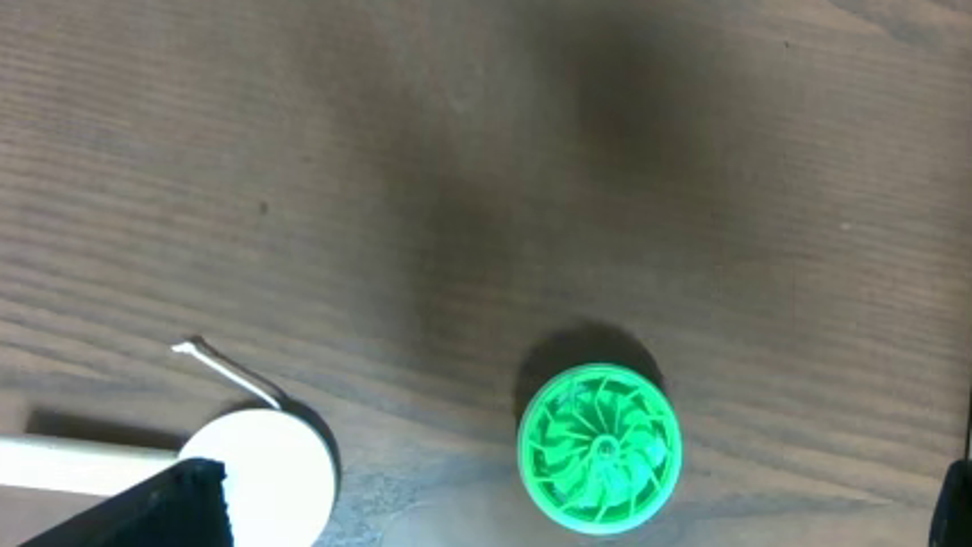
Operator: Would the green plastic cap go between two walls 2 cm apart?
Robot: No
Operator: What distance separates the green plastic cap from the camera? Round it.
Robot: 23 cm
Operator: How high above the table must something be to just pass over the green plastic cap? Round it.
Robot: 3 cm
